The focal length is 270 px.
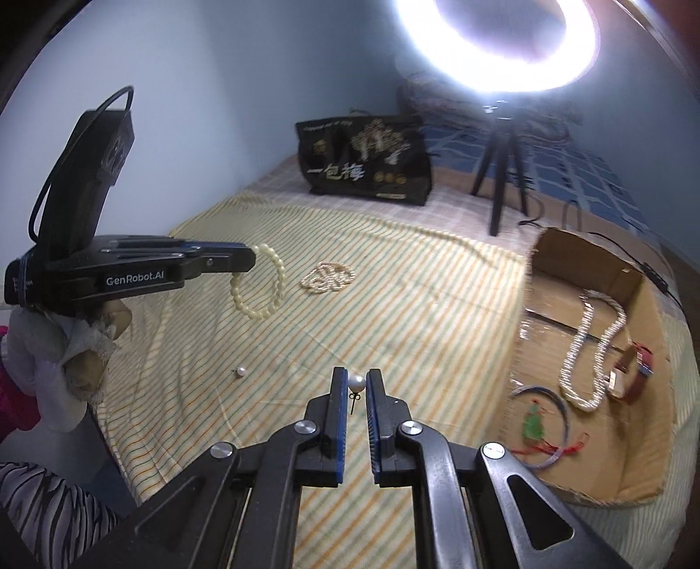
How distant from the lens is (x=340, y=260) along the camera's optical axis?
34.2 cm

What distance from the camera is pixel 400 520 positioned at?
143mm

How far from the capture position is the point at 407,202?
42.7cm

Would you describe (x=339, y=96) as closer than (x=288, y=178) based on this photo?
No

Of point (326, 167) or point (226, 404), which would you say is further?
point (326, 167)

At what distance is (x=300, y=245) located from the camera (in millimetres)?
373

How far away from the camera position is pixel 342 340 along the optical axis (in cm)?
25.6

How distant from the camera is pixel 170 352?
0.275 meters

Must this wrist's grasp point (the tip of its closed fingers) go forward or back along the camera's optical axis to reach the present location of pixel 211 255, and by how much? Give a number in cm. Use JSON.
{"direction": "forward", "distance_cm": 2.9}

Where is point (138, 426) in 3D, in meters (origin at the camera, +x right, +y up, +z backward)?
(-0.240, -0.138, -0.208)

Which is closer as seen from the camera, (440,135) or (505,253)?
(505,253)

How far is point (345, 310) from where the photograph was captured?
0.922ft

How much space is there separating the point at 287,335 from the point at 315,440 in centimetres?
20.8

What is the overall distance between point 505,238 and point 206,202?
1.969 feet

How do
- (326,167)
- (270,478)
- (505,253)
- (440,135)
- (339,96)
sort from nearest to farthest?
1. (270,478)
2. (505,253)
3. (326,167)
4. (339,96)
5. (440,135)

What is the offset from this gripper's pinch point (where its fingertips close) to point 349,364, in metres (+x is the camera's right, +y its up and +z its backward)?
(-0.003, -0.018, -0.109)

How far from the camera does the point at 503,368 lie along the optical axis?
0.208 metres

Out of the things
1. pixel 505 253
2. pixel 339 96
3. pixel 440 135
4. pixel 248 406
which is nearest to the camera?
pixel 248 406

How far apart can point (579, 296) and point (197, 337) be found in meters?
0.462

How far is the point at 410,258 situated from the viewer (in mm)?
323

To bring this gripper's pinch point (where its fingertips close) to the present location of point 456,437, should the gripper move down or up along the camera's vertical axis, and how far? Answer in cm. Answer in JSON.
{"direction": "down", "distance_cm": 6.7}

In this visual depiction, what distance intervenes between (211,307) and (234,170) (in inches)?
16.16

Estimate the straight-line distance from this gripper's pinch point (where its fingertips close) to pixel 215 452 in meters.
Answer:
0.081

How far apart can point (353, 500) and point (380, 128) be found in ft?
1.518

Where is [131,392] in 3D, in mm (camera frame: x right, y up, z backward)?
(-274, -110, -238)

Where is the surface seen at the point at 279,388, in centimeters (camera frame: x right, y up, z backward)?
(-6.6, -7.7, -23.2)

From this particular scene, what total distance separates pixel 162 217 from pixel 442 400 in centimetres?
59.1
